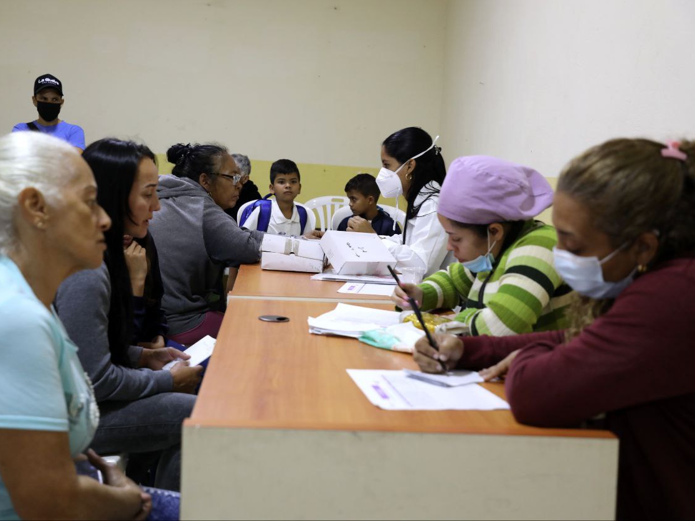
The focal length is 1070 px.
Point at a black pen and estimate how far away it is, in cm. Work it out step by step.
Location: (419, 318)
Edge pixels: (389, 264), (448, 371)
Apparent size = sqrt((448 - 389)^2 + (371 - 264)^2) = 122 px
Actual size ≈ 23.3 cm
Depth = focal length * actual size / apparent size = 1070 * 23.3 / 122 = 204.4 cm
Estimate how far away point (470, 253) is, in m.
2.32
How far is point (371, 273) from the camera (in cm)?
326.4
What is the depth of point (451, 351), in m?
1.99
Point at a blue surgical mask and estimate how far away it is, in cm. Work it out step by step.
Location: (589, 274)
Edge pixels: (554, 261), (625, 287)
Apparent size = sqrt((625 - 554)^2 + (287 - 261)^2) = 76 px
Actual size ≈ 12.4 cm
Depth = focal length * actual size / apparent size = 1070 * 12.4 / 76 = 174.6 cm
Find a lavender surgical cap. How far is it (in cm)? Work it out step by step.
Location: (492, 191)
Edge pixels: (441, 190), (553, 193)
Apparent size = sqrt((553 - 441)^2 + (193 - 190)^2) = 112 px
Actual size ≈ 23.7 cm
Depth = focal length * actual size / apparent size = 1070 * 23.7 / 112 = 226.4 cm
